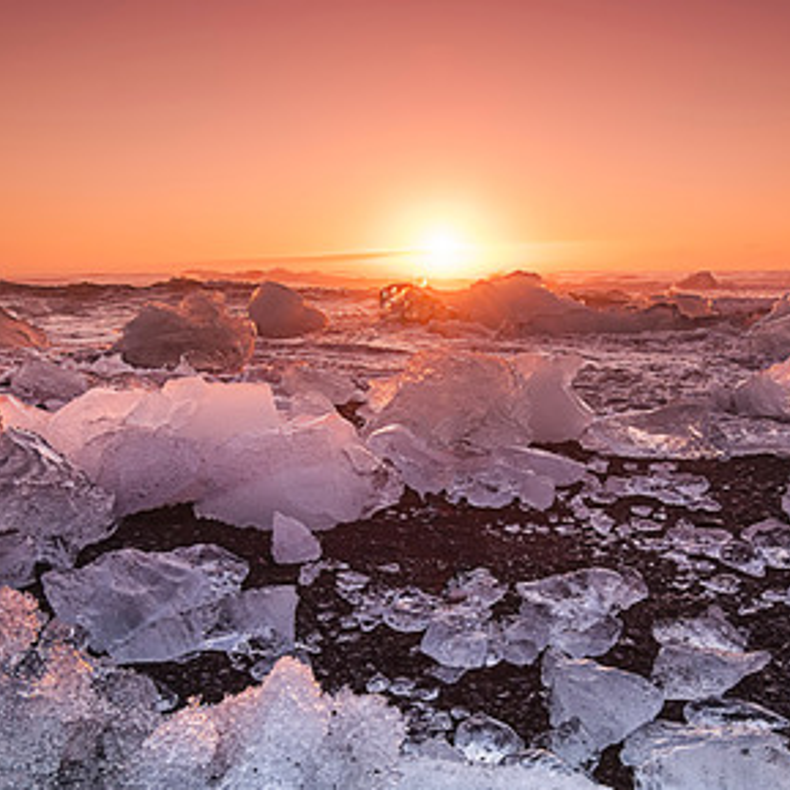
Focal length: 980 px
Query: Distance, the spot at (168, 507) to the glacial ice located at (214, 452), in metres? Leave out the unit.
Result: 0.2
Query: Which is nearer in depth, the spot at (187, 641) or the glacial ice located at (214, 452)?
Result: spot at (187, 641)
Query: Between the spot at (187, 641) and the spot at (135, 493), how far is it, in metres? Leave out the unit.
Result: 1.0
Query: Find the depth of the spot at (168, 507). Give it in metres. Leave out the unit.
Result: 3.2
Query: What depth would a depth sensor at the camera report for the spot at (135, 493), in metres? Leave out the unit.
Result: 3.1
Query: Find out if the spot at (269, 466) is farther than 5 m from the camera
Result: nope
